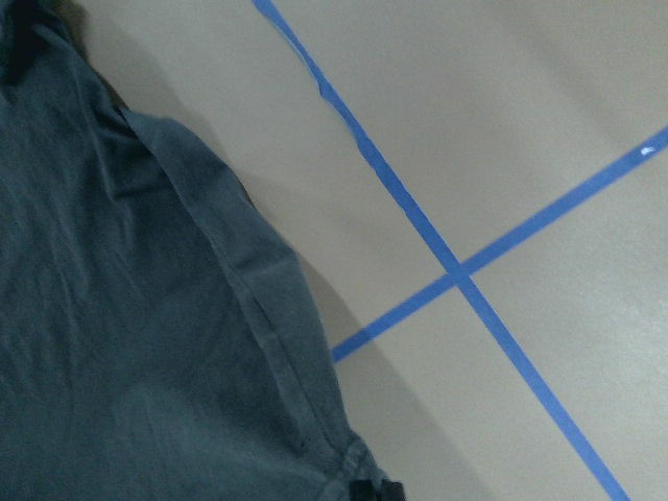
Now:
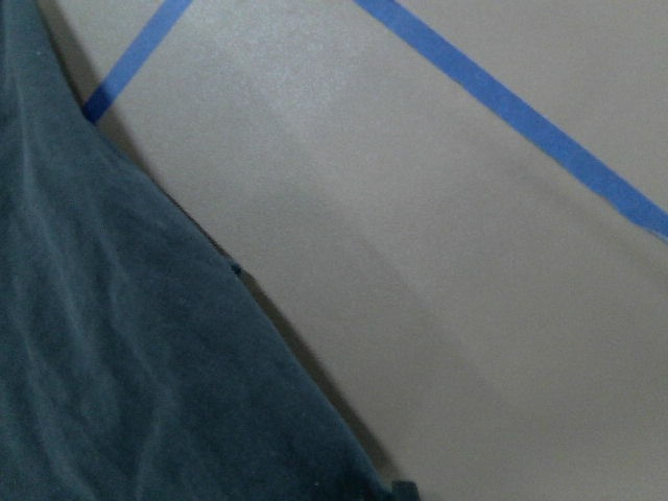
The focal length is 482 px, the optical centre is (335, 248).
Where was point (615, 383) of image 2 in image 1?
[239, 101]
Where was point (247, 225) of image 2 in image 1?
out of view
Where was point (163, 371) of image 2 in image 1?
[3, 53]
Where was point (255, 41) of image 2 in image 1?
out of view
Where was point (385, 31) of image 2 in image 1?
out of view
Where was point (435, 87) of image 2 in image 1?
out of view
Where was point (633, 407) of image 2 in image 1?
[245, 116]
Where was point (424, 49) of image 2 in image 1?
out of view
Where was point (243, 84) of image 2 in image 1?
out of view
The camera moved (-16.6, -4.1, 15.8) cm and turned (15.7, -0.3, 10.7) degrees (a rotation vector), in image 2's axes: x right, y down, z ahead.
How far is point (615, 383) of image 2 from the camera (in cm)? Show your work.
In image 1: (239, 101)
Lens distortion: small
With the camera's turn undone = (239, 101) rotated by (-15.7, 0.3, -10.7) degrees = (233, 256)
Parallax in x = 233 - 615 = -382 px
Pixels from centre = 233 - 335 = -102 px
Depth = (focal length * move right - pixels from centre * move ahead) / parallax = (482 * (-16.6) - (-102) * 15.8) / (-382) = (-8001.2 - (-1611.6)) / (-382) = -6389.6 / (-382) = 16.7 cm
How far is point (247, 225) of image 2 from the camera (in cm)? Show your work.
In image 1: out of view, so can't triangulate
Depth by eye: about 19.3 cm
